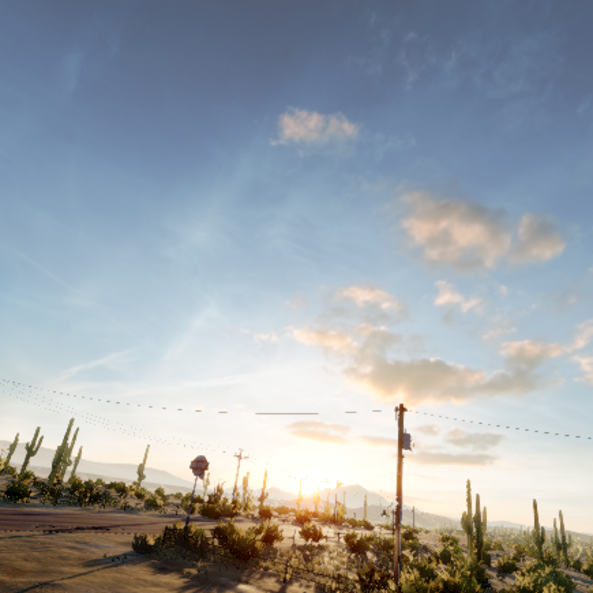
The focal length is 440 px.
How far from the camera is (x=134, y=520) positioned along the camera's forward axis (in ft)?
105

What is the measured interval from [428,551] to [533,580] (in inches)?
1404

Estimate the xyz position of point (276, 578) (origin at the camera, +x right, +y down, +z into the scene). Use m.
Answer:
(-1.04, 13.09, 19.44)

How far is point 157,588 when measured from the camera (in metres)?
13.7

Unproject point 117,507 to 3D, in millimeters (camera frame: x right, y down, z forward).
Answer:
(-17546, 20966, 40592)

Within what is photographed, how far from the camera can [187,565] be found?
61.1 feet

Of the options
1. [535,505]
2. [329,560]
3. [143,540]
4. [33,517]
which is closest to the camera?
[143,540]

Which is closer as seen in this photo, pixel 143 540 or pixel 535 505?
pixel 143 540

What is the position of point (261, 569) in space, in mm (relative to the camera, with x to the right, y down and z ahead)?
(-1879, 13807, 21176)

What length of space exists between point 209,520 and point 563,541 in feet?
233

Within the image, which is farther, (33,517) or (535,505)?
(535,505)

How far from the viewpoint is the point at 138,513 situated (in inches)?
1538

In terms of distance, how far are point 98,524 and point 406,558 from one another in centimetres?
2320

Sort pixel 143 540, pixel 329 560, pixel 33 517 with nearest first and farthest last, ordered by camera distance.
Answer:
pixel 143 540 < pixel 33 517 < pixel 329 560

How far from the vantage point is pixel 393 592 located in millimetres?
17014

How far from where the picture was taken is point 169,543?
21985 mm

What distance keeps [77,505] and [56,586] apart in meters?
29.7

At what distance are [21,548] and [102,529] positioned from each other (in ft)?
28.7

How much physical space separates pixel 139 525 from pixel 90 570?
16.5 m

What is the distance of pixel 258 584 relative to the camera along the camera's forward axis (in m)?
17.6

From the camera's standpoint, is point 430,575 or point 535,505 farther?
point 535,505

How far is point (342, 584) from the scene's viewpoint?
20.6m

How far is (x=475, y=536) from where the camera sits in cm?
4620
